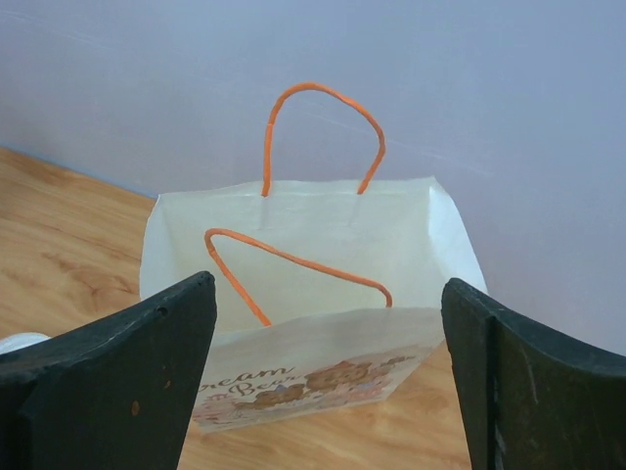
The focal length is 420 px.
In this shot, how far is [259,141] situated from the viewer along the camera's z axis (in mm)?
469

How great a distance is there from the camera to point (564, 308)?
0.512m

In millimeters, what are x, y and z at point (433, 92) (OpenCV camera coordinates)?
(105, -124, 357)

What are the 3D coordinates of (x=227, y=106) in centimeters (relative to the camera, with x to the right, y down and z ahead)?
(-8.9, -13.5, 44.7)

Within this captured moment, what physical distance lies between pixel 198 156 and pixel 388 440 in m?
0.402

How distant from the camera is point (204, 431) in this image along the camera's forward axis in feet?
1.475

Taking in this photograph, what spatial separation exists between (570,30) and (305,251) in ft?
0.850

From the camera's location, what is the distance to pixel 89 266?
55.6 cm

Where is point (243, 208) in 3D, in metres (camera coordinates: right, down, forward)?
(-0.050, -0.020, 0.313)

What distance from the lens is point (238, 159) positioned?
0.503 meters

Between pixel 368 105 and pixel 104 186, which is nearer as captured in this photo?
pixel 368 105

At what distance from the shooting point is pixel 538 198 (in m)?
0.401

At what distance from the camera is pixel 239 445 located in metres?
0.456

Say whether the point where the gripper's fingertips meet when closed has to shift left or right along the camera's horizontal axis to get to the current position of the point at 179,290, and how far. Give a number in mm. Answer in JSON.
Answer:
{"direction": "left", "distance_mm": 45}

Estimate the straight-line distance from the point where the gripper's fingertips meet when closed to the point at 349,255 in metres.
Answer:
0.223

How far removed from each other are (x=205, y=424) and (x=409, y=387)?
0.241 m

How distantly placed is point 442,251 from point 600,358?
0.249 meters

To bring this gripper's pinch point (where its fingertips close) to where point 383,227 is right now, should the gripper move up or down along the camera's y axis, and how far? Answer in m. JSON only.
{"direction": "up", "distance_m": 0.023}

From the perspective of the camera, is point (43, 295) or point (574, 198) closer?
point (574, 198)

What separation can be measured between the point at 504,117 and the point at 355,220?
0.521 feet

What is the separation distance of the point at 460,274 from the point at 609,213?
212 millimetres

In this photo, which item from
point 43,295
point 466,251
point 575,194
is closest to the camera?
point 466,251

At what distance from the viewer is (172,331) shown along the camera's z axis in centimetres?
11.6

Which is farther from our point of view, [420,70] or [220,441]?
[220,441]

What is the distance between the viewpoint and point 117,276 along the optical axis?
0.552 meters

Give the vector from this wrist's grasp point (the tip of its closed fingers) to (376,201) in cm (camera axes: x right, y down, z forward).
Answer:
(4.6, -4.4, 18.6)

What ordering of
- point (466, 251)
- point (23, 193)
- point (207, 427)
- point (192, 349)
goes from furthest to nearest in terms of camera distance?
1. point (23, 193)
2. point (207, 427)
3. point (466, 251)
4. point (192, 349)
